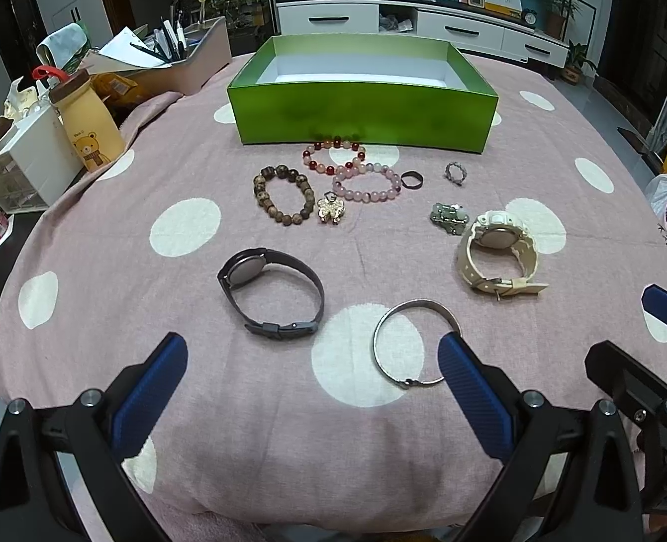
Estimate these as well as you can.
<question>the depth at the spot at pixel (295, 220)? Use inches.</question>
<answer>9.6</answer>
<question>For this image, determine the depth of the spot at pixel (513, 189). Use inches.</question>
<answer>10.6</answer>
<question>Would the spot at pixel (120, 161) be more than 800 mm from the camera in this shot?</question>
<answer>No</answer>
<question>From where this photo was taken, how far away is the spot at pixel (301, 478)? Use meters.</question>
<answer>0.148</answer>
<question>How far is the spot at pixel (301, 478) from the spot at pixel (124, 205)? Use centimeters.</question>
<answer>31.0</answer>
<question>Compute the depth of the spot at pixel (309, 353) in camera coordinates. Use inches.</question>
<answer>7.5</answer>
